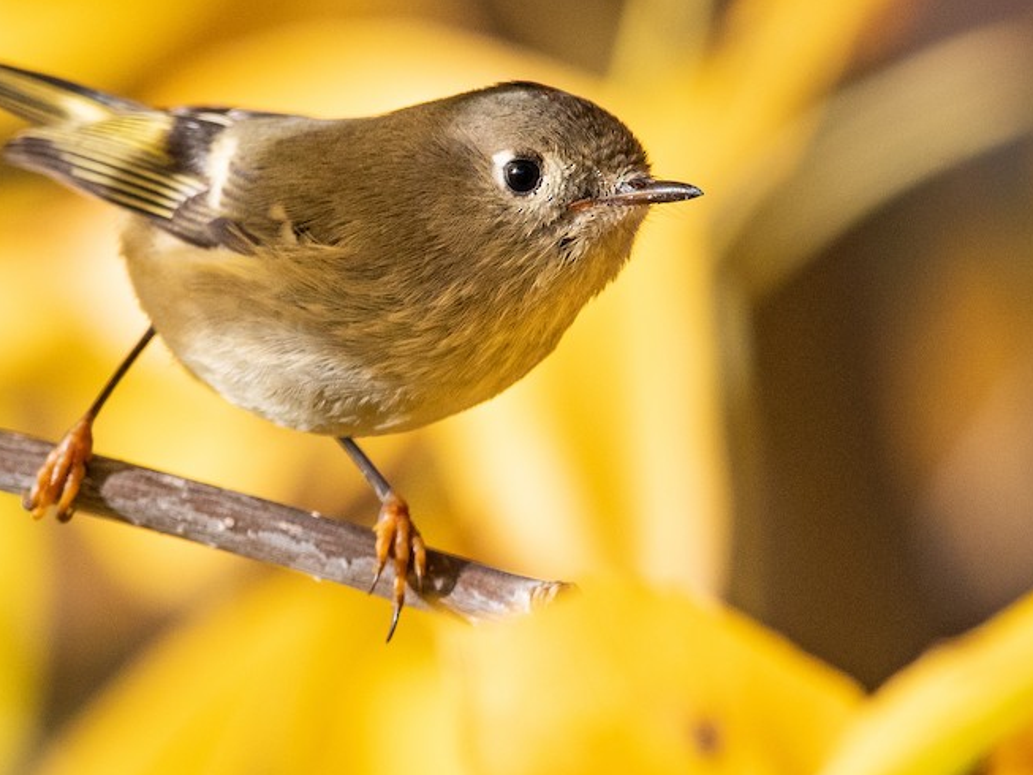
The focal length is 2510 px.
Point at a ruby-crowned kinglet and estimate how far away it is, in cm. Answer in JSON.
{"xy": [342, 252], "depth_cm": 31.5}
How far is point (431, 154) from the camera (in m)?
0.311
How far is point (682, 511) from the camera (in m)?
0.373
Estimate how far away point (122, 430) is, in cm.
45.5
